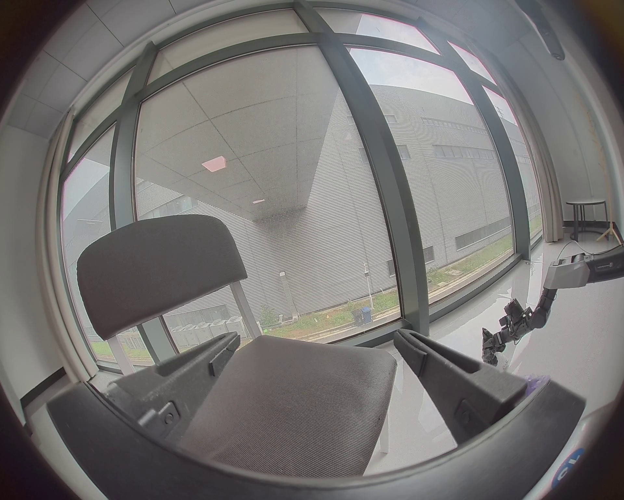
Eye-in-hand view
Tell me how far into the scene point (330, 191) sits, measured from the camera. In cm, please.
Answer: Approximately 88.0 centimeters
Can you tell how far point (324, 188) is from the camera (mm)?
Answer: Approximately 879 millimeters
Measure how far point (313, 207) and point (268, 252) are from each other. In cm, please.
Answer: Approximately 34.2 centimeters
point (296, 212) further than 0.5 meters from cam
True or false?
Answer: True
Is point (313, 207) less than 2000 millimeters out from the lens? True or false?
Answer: True
